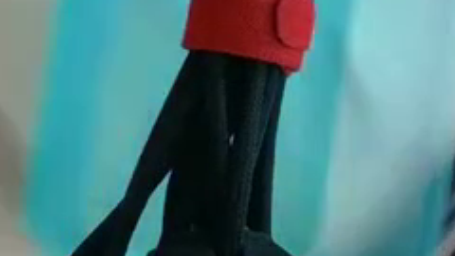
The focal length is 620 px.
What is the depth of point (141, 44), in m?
0.275
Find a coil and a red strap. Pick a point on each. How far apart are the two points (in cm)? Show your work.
Coil: pixel (213, 232), depth: about 10.1 cm
Red strap: pixel (249, 16), depth: about 9.8 cm
Offset across the image: about 3.5 cm
Depth offset = 10.1 - 9.8 = 0.3 cm
Straight-line distance = sqrt(offset across the image^2 + depth offset^2) = sqrt(3.5^2 + 0.3^2) = 3.5 cm
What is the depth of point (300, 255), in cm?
33.5
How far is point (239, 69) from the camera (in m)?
0.102
